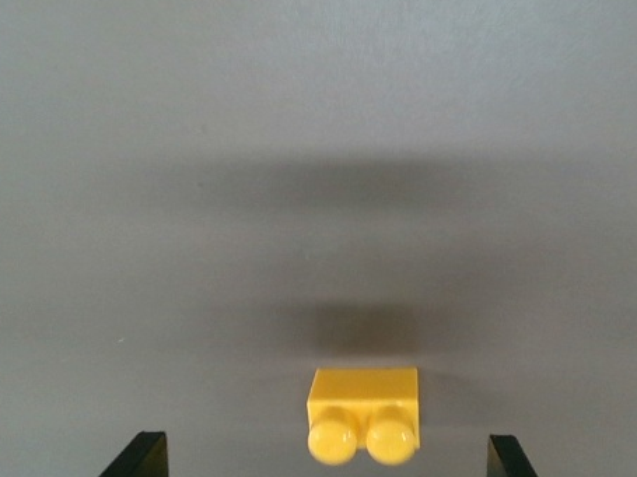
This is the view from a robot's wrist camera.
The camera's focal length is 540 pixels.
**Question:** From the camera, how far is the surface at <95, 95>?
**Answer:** 30 centimetres

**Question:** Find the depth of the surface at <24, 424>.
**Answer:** 37 centimetres

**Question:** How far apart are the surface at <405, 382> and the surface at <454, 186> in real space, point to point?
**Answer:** 12 centimetres

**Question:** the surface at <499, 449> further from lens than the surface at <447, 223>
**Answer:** no

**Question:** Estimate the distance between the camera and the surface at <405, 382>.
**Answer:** 31 centimetres

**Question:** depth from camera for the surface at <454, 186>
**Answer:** 29 centimetres

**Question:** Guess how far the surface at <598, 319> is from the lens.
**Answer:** 30 centimetres

